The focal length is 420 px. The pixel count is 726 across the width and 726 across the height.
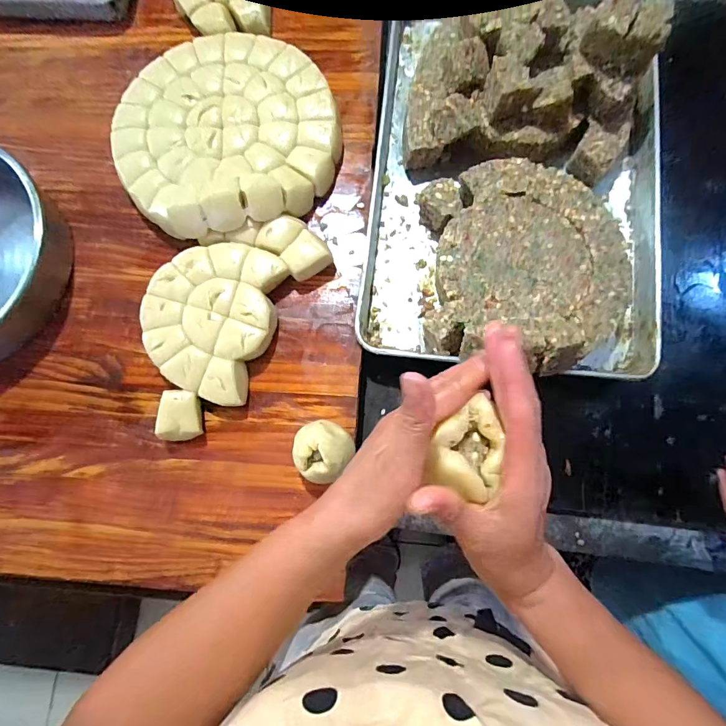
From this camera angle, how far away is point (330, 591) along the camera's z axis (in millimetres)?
495

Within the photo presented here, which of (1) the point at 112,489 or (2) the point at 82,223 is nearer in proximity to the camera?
(1) the point at 112,489

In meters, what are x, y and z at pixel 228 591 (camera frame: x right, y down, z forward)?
(-0.082, 0.139, 0.258)

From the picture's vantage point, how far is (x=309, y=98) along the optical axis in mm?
608

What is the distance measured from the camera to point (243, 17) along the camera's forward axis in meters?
0.65

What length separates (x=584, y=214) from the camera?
0.58 meters

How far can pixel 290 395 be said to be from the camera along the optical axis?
1.875ft

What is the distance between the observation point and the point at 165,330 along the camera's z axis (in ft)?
1.81

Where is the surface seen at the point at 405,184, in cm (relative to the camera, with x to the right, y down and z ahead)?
(6.6, -27.6, 65.5)

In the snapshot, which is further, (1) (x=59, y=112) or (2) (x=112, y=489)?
(1) (x=59, y=112)

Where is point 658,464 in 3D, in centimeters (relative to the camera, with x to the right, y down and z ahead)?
(40.1, 13.7, 57.6)

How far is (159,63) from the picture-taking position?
24.97 inches

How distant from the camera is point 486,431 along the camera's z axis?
0.27m

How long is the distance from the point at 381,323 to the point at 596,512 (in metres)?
0.39

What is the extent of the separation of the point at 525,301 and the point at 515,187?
0.17 m

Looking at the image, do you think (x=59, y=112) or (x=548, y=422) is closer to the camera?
(x=548, y=422)

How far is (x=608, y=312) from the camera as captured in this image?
1.803 ft

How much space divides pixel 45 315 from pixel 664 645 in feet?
3.52

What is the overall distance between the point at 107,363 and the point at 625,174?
2.651 ft

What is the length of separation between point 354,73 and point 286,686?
75.9 cm

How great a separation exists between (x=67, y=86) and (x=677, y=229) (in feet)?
3.24
